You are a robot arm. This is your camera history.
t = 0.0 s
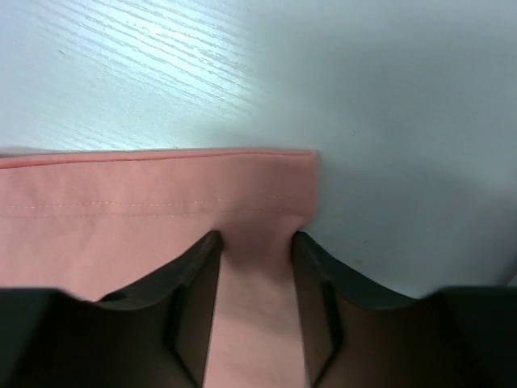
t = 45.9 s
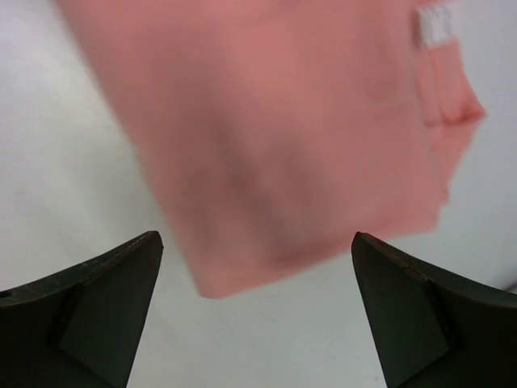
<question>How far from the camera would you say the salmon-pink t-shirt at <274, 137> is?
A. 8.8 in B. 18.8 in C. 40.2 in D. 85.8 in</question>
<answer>A</answer>
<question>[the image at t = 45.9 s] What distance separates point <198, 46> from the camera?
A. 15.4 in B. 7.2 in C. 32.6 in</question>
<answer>B</answer>
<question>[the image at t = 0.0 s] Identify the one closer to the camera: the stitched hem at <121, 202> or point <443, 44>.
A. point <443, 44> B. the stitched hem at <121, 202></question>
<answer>A</answer>
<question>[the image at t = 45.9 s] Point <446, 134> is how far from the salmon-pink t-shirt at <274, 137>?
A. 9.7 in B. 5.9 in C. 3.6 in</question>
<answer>B</answer>
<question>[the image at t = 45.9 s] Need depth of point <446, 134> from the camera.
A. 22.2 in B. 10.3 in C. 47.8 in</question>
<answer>B</answer>
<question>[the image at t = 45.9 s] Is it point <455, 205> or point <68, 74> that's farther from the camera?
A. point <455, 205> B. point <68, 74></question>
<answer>A</answer>
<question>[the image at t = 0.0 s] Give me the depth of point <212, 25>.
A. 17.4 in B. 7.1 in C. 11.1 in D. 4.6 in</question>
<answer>D</answer>
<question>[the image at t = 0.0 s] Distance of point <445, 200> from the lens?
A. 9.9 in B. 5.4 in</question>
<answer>B</answer>
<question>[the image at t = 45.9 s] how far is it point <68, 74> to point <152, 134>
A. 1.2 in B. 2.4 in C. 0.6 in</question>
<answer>B</answer>
